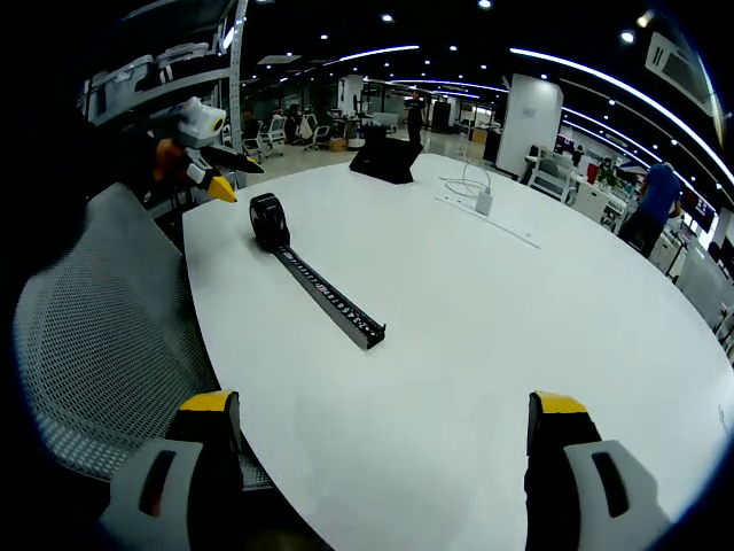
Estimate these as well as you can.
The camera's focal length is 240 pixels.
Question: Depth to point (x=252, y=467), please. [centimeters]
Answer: 14.1 centimeters

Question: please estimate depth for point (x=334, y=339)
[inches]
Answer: 10.1 inches

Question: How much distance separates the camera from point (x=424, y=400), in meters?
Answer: 0.207 meters

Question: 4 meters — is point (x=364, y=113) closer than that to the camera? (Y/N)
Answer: N

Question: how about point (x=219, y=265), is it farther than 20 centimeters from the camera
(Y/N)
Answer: Y

